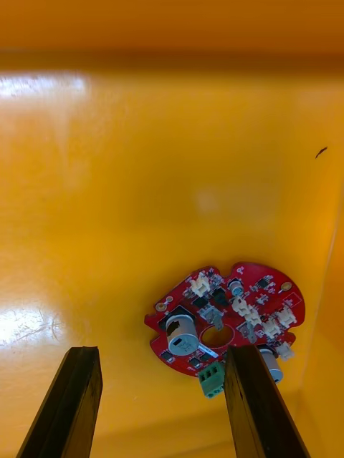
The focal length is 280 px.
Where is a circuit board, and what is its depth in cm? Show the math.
Location: (257, 304)
Endpoints: (154, 330), (303, 301)
Size in the image = √((303 − 154)² + (330 − 301)²) = 152 px
Physical size ≈ 8.7 cm
Distance = focal length × physical size ÷ size in the image = 280 × 8.7 ÷ 152 = 16.0 cm
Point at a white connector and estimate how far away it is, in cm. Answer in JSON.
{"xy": [286, 317], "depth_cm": 15.7}
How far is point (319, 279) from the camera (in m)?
0.178
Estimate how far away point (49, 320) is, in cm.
14.9
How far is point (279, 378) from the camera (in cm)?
16.4
